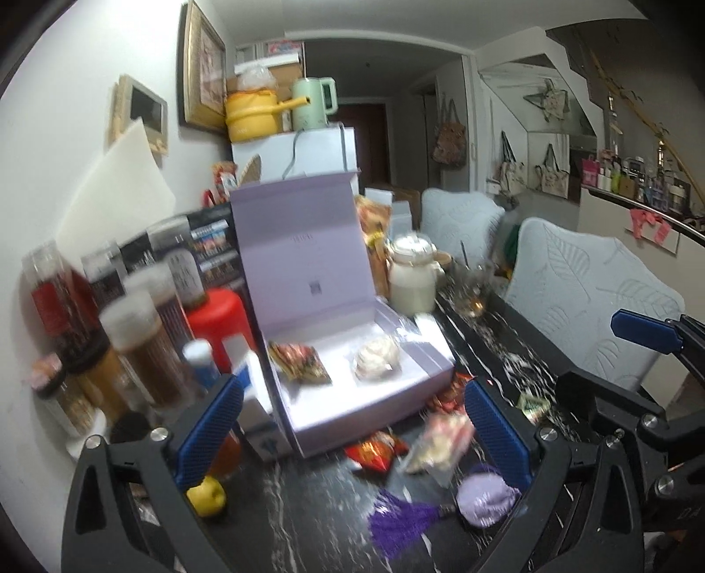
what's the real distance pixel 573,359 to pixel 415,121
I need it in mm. approximately 3422 millimetres
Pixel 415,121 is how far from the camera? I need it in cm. approximately 284.5 centimetres
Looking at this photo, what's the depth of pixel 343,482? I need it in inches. approximately 10.1 inches
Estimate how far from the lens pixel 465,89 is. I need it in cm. approximately 147.6 centimetres
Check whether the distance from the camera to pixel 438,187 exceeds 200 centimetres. yep
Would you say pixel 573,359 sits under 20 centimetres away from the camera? nope
